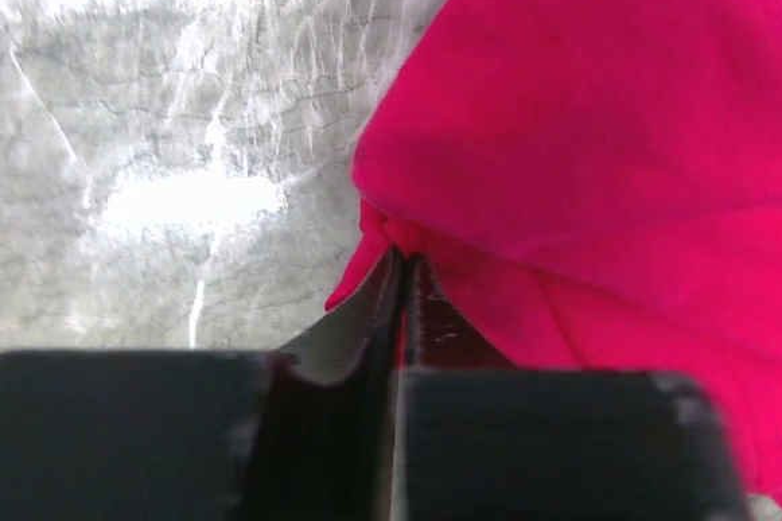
Measured from the camera, the red cloth at pixel (x=633, y=144) is 138 millimeters away.
From the hand's current position, the red cloth at pixel (x=633, y=144) is to the right.
